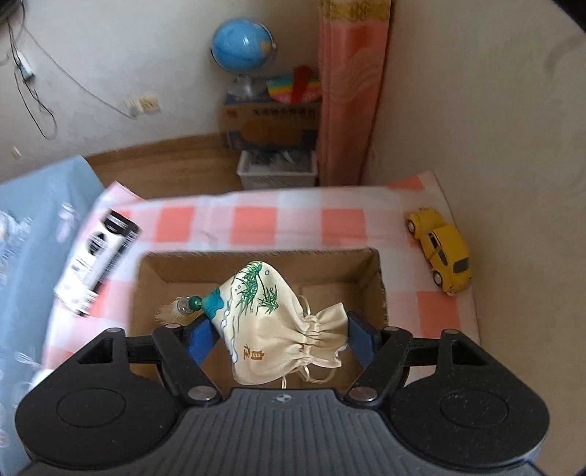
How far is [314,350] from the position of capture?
0.121 m

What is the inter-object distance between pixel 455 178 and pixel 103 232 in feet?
1.669

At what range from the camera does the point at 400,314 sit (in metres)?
0.279

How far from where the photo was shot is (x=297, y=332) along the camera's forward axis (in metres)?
0.121

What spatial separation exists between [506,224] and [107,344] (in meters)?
0.335

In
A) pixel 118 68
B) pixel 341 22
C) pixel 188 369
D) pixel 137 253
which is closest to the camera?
pixel 188 369

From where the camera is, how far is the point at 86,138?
1100 mm

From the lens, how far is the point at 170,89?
0.940 meters

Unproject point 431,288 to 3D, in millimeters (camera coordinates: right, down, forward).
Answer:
(175, 45, 291)

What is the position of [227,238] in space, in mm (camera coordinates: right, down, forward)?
(-71, -15, 336)

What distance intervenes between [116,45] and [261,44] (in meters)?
0.635

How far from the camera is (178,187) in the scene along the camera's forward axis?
1.139m

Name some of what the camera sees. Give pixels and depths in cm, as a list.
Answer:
- yellow toy car [439, 249]: 28.0 cm
- cream drawstring pouch [271, 322]: 12.0 cm
- open cardboard box [377, 278]: 23.4 cm

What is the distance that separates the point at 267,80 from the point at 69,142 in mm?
1175

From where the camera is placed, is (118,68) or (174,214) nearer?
(174,214)

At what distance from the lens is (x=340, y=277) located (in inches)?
11.02

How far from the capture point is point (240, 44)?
643 mm

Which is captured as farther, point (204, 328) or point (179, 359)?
point (204, 328)
